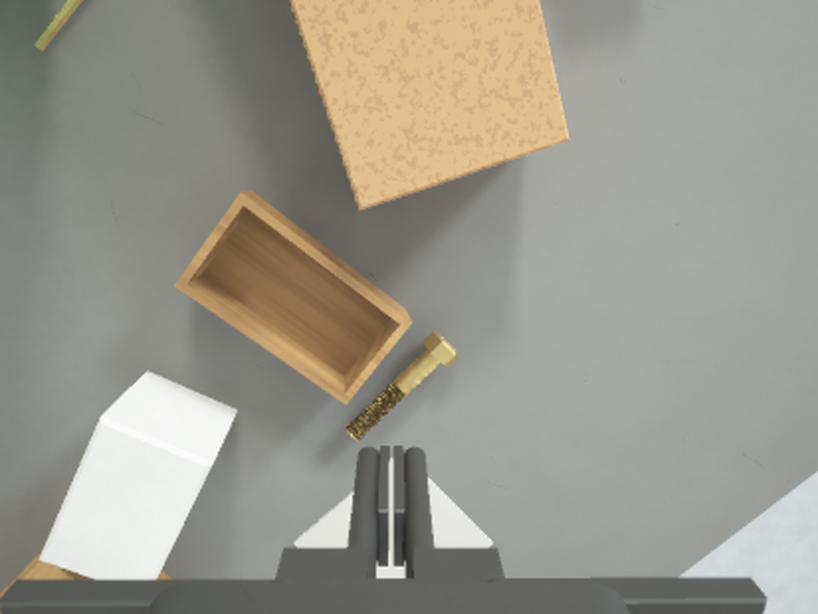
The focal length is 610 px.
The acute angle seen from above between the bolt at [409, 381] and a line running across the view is 44°.
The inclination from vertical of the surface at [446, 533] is 90°.
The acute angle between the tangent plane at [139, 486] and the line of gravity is 90°.
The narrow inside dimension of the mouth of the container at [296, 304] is 32 mm.
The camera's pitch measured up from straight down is 13°.
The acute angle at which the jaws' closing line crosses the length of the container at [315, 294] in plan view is 38°.
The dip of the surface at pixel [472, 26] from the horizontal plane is 0°.
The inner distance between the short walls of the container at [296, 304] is 63 mm.
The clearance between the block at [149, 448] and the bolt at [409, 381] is 41 mm.
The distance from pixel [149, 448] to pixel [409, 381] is 92 mm.
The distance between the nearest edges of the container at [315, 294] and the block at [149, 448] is 33 mm.
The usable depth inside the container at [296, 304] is 20 mm.
